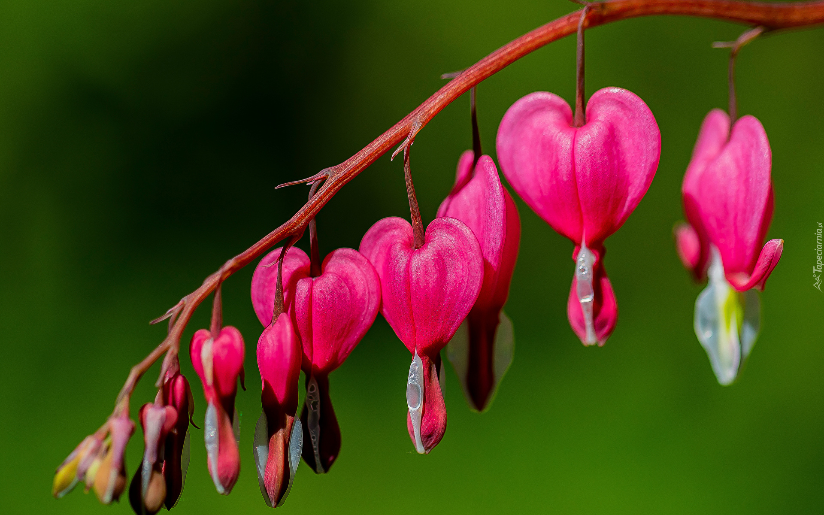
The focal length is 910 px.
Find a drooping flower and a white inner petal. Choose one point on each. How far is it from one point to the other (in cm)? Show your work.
Drooping flower: at (729, 235), depth ≈ 9.6 cm
White inner petal: at (416, 399), depth ≈ 8.3 cm
Gap in the image plane ≈ 3.7 cm
Depth gap = 9.6 - 8.3 = 1.3 cm
Straight-line distance = √(gap in the image plane² + depth gap²) = √(3.7² + 1.3²) = 3.9 cm
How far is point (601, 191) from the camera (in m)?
0.09
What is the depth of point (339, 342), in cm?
8.6
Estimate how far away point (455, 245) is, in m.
0.09
